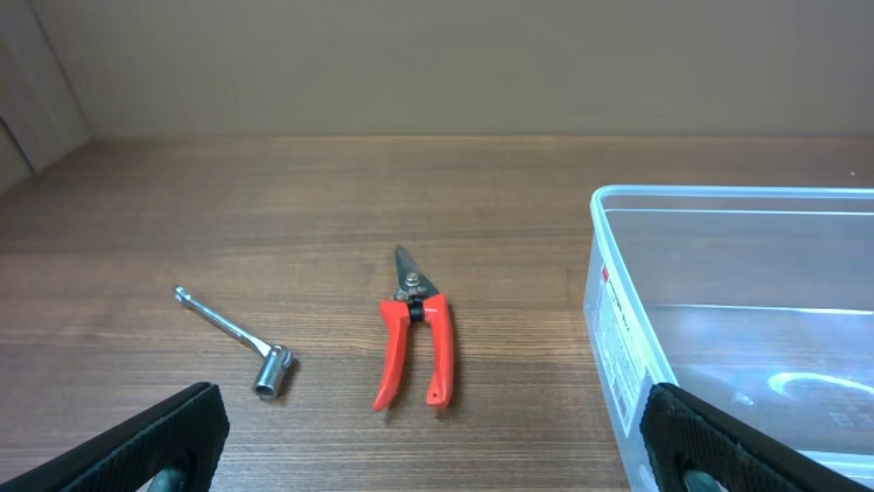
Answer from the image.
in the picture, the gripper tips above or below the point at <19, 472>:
above
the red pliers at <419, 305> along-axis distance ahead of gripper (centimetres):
21.4
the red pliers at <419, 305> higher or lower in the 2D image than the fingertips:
higher
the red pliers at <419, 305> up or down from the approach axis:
down
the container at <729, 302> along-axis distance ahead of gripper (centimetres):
21.0
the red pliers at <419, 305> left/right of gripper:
left
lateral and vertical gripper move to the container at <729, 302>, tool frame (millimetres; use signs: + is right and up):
[+220, -111]
